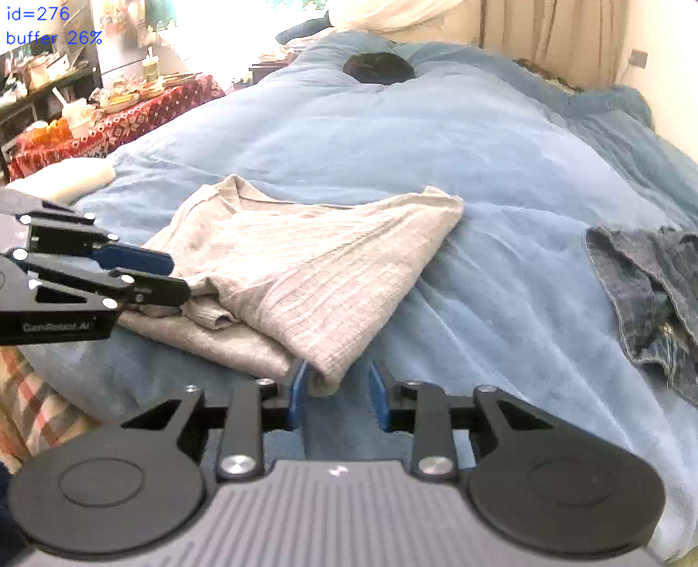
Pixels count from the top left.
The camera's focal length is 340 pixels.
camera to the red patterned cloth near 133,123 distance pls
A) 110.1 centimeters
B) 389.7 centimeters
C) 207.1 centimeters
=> A
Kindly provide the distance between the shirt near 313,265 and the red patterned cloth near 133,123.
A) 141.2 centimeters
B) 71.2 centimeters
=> A
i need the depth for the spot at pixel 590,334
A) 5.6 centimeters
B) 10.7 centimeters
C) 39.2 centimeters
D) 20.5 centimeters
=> D
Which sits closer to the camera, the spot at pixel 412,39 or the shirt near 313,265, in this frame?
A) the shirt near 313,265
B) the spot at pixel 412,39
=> A
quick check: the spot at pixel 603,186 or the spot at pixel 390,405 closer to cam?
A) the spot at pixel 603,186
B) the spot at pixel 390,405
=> B
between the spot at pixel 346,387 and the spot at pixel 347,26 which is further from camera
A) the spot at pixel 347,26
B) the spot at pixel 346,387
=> A
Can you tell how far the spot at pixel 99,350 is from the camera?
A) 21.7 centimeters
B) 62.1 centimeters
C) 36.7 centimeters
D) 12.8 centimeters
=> A
